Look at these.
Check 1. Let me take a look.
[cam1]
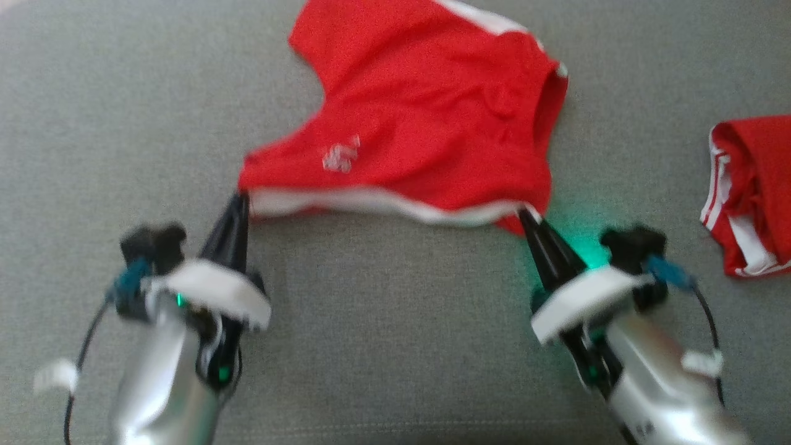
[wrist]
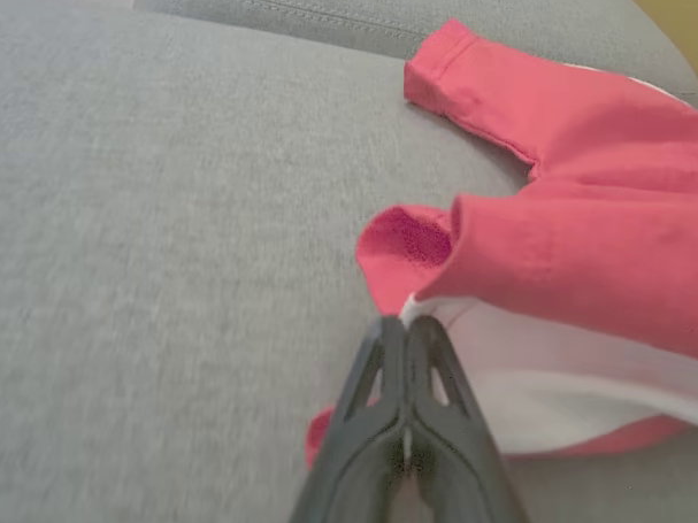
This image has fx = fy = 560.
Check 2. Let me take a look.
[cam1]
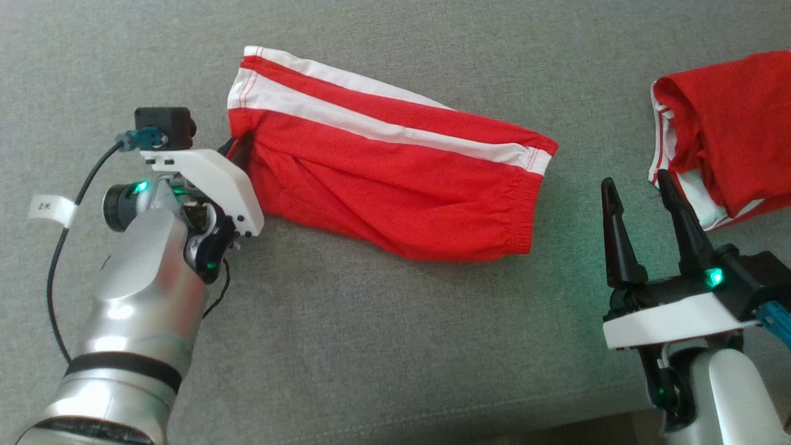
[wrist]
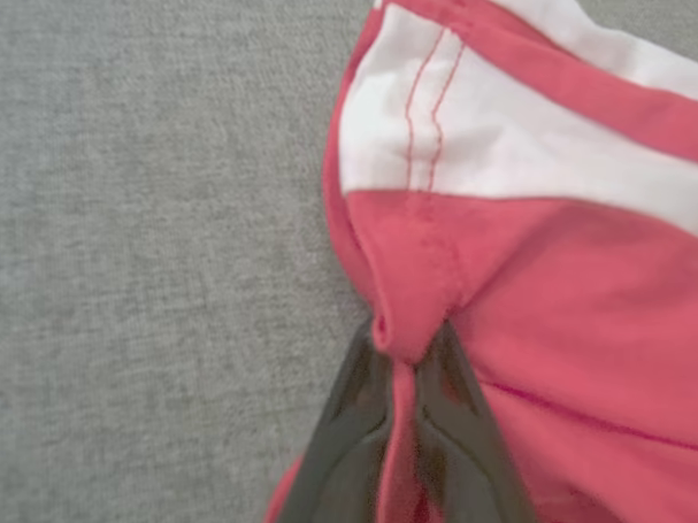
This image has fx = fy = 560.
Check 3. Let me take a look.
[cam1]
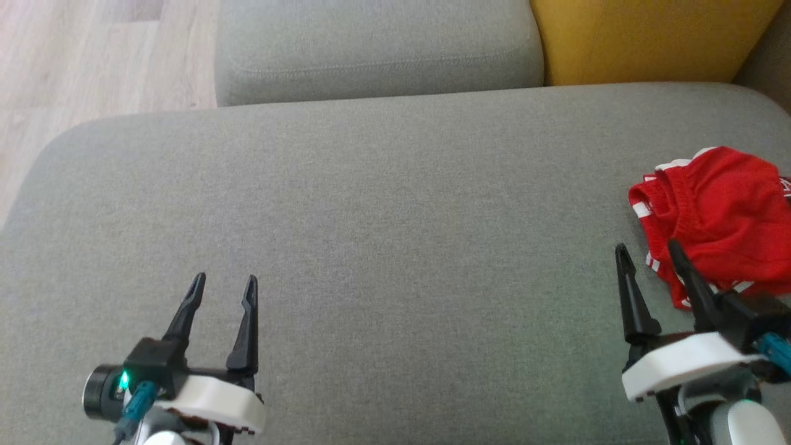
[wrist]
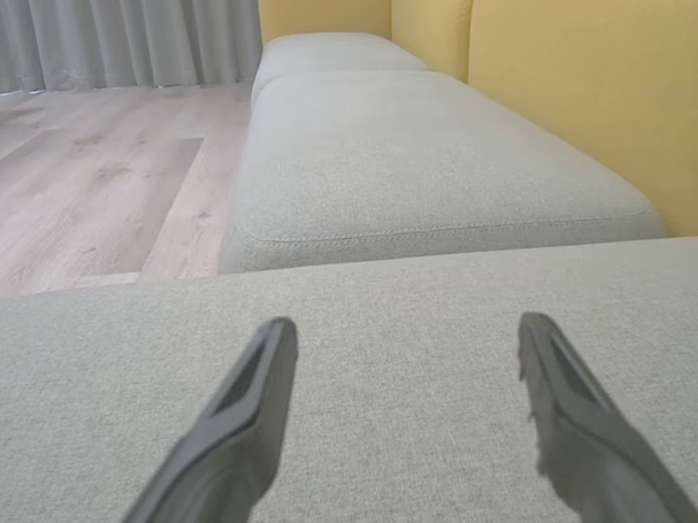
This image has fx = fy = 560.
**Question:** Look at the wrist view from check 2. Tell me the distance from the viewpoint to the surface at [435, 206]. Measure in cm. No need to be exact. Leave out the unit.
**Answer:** 10

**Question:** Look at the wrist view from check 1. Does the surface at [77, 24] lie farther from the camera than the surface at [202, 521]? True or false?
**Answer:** true

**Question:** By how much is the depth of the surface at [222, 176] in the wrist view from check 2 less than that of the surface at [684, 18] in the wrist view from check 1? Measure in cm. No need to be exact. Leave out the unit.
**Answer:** 54

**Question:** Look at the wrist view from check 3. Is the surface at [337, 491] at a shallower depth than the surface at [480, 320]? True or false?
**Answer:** true

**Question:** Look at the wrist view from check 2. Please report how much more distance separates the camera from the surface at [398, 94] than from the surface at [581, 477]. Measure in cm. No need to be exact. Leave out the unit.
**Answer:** 3

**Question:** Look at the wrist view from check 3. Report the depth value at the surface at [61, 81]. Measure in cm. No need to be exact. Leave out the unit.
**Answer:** 361

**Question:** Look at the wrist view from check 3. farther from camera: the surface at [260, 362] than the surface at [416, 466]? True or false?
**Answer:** false

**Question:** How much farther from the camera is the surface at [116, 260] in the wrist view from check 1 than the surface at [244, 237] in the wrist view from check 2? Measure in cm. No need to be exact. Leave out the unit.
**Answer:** 6

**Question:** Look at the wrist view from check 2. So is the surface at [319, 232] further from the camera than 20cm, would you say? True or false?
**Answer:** false

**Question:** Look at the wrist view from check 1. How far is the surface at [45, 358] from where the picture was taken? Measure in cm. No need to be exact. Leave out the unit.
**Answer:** 14

